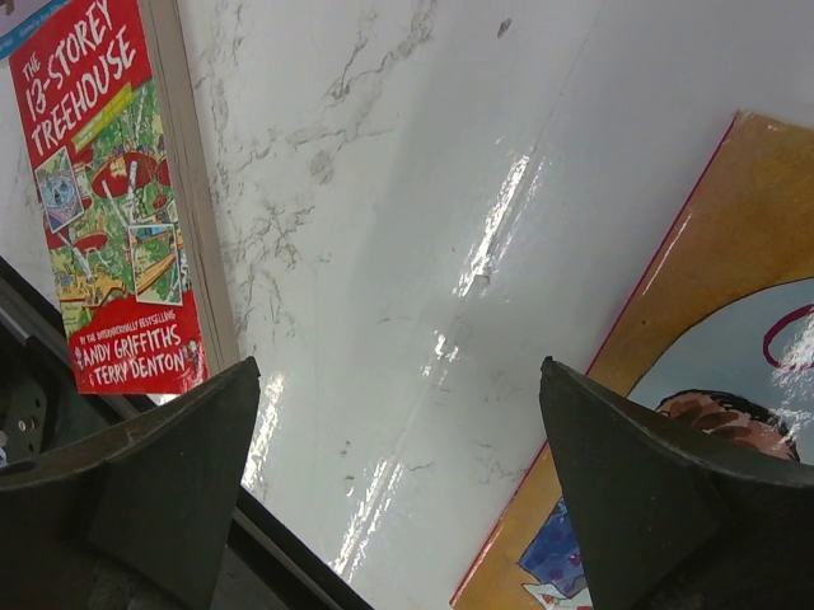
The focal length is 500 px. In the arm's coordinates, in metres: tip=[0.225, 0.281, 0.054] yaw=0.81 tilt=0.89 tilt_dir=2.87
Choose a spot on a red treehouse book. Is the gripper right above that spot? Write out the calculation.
Red treehouse book: at (83, 75)
Where the gripper would land: (456, 350)
Error right in the picture ≈ -0.194 m
Error up in the picture ≈ 0.125 m
Picture right, in the arm's axes = (cos(yaw), sin(yaw)) = (cos(0.81), sin(0.81)) = (0.689, 0.724)
Picture up, in the arm's axes = (-sin(yaw), cos(yaw)) = (-0.724, 0.689)
Move = error right × picture right + error up × picture up = -0.194 × (0.689, 0.724) + 0.125 × (-0.724, 0.689) = (-0.224, -0.054) m
Target = tip + move = (0.225, 0.281) + (-0.224, -0.054) = (0.001, 0.227) m
Distance to move = √((-0.224)² + (-0.054)²) = 0.230 m
Lined up (within 0.02 m)? 0.230 ≥ 0.02, so no
